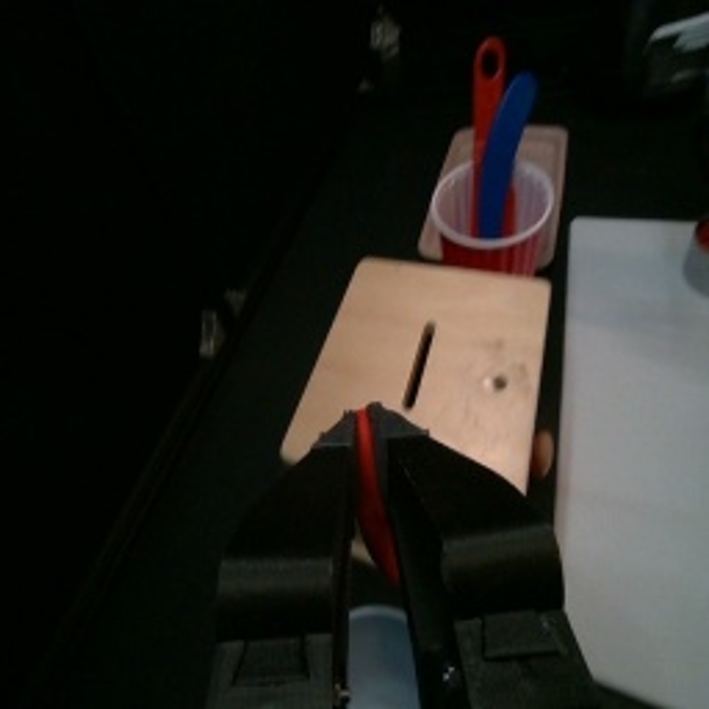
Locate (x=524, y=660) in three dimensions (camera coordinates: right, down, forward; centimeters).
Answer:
(2.6, 3.5, 6.6)

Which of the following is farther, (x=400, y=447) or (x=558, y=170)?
(x=558, y=170)

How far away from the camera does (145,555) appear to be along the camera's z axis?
1.316 ft

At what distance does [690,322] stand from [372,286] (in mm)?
273

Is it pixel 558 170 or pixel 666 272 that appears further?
pixel 558 170

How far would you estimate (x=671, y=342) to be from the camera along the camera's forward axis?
0.359 m

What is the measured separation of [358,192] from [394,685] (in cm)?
47.2

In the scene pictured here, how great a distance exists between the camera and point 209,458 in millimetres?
445

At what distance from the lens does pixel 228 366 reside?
19.74 inches

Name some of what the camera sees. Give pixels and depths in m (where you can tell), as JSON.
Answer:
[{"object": "red knife", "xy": [486, 84]}, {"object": "blue knife", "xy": [508, 139], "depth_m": 0.381}]

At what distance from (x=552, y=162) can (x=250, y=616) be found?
1.787 ft

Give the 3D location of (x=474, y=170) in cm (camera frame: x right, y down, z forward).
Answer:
(11.2, -13.5, 41.0)

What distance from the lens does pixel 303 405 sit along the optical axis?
0.318 meters

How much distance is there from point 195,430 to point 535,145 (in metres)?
0.476

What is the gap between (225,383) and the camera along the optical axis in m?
0.489

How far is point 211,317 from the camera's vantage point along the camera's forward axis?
19.87 inches

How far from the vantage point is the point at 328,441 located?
116 millimetres
